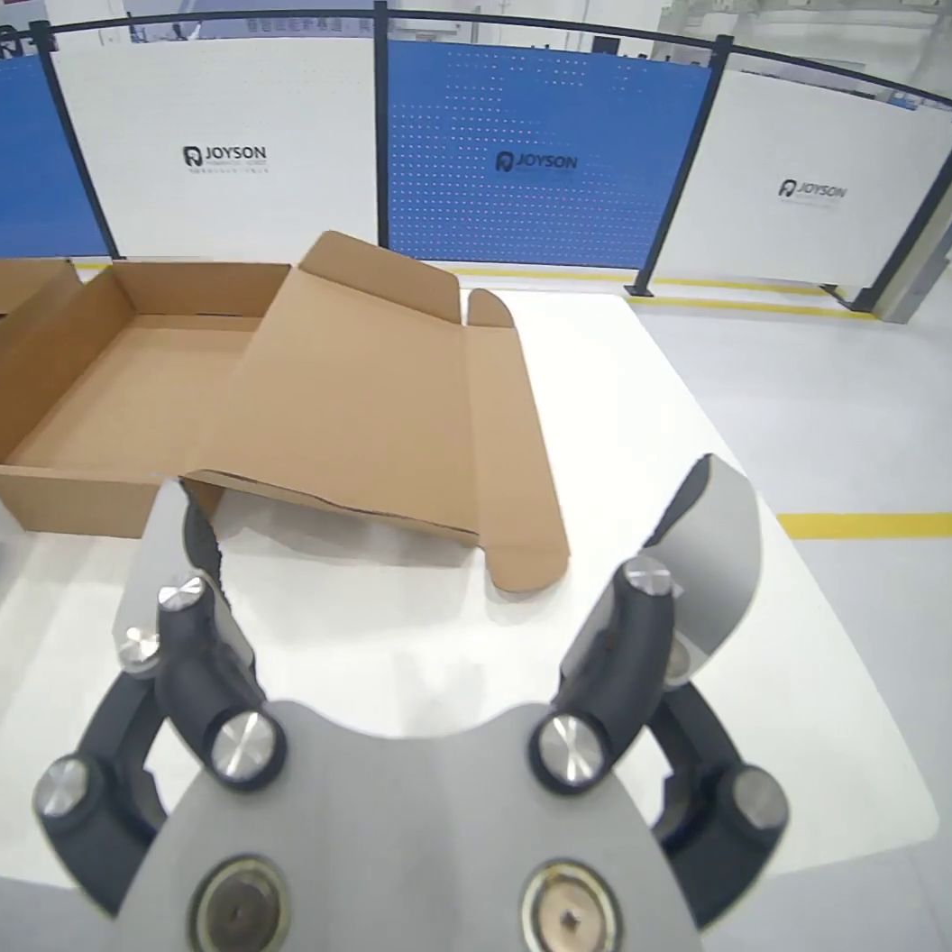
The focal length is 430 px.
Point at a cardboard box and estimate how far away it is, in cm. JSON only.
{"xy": [337, 381], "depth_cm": 36.9}
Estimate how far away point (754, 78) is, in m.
1.75
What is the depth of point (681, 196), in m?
2.13
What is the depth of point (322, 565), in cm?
29.8
